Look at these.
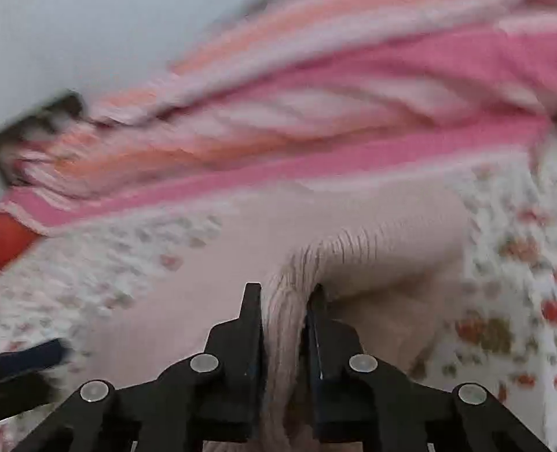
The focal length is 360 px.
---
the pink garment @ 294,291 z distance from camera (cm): 11
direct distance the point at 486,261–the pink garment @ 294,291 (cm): 17
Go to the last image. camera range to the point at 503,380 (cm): 13
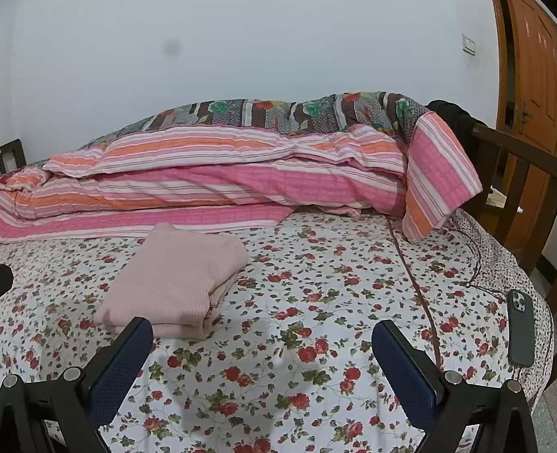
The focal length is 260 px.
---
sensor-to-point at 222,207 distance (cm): 64
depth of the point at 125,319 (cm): 29
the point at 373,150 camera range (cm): 60
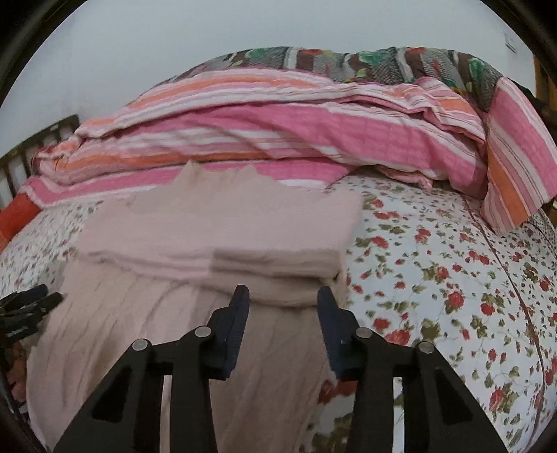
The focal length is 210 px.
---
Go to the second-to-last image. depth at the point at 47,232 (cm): 56
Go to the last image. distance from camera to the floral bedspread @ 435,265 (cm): 18
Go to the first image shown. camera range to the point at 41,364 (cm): 19
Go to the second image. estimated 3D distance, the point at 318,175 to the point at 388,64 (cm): 64
